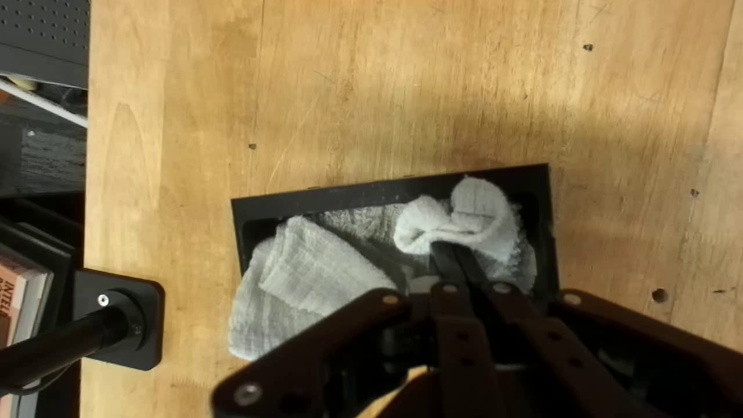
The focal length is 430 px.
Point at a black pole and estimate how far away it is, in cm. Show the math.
Pixel: (35, 357)
Endpoints: (53, 330), (68, 364)
Span in the image = √((68 − 53)² + (364 − 330)²) = 37 px
Real span ≈ 2.6 cm
Depth = focal length × real span / span in the image = 430 × 2.6 / 37 = 30.2 cm
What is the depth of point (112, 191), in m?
0.355
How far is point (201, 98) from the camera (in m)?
0.331
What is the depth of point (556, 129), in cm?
28.2
